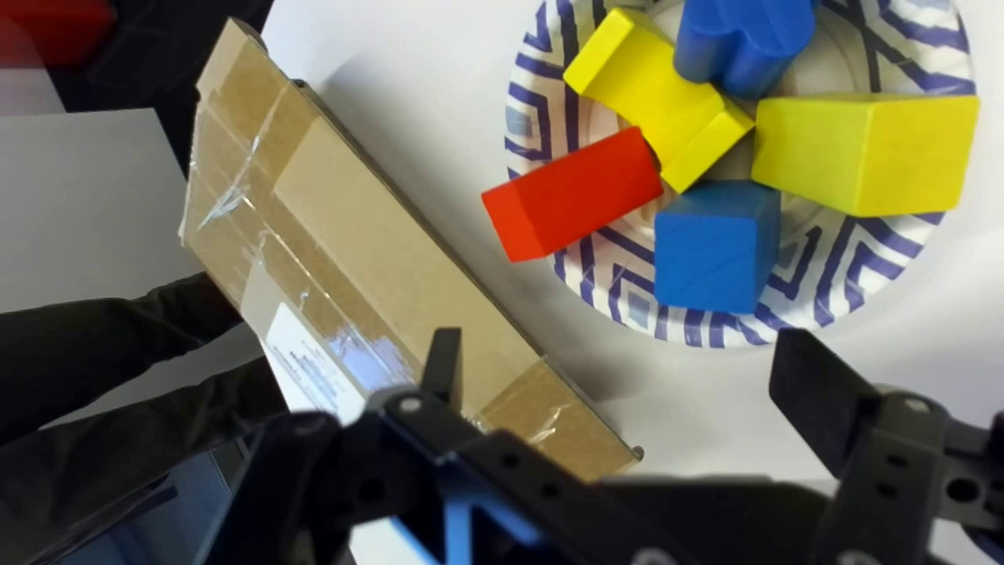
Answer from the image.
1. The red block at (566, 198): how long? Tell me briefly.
I make the red block at (566, 198) about 64 millimetres.
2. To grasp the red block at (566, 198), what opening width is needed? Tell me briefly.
I'd say 28 millimetres.
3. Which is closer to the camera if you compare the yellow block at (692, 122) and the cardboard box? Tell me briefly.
The yellow block.
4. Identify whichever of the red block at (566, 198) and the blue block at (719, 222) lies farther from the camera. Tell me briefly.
The farther one is the red block.
